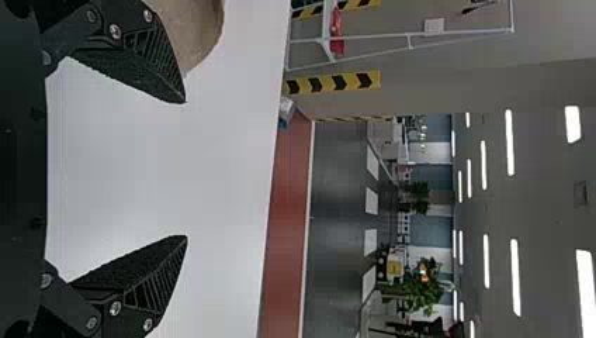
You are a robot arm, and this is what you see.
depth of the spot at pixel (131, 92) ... 0.29m
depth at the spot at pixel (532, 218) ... 4.56m
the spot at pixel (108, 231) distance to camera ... 0.27m
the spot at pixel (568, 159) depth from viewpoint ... 3.48m
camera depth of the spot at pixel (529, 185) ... 4.72m
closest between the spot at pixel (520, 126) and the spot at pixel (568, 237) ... The spot at pixel (568, 237)
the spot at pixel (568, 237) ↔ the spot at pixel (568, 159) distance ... 0.88m
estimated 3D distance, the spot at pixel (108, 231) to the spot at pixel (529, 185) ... 5.80m
